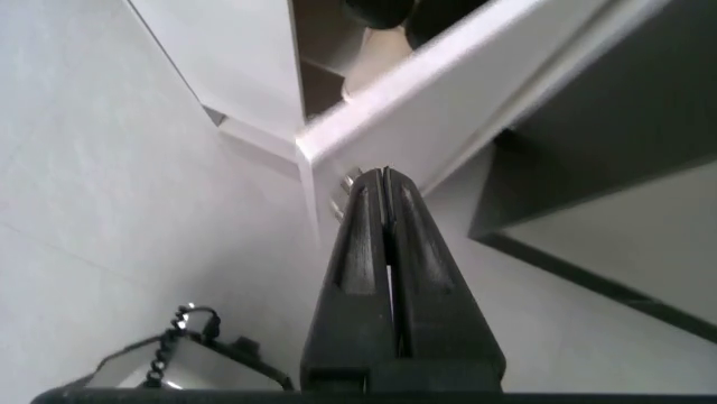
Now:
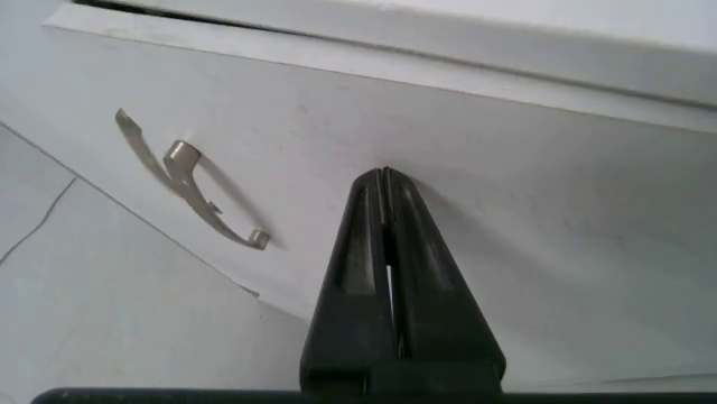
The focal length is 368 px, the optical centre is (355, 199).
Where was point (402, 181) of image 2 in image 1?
on the gripper
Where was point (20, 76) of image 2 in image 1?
out of view
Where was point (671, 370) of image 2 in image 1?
[547, 58]
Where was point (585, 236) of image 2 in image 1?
out of view
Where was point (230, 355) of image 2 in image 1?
[192, 175]
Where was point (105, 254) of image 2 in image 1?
[44, 74]
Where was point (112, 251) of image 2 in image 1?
[52, 72]
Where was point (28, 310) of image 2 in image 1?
out of view
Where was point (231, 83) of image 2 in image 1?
out of view
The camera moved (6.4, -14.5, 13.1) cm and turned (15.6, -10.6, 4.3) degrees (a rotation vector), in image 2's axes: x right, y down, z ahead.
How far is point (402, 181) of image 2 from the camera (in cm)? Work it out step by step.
In image 1: it moves with the camera, so can't triangulate
Depth ≈ 12.1 cm
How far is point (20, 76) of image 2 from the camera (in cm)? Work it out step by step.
In image 1: out of view, so can't triangulate
Depth ≈ 20.9 cm
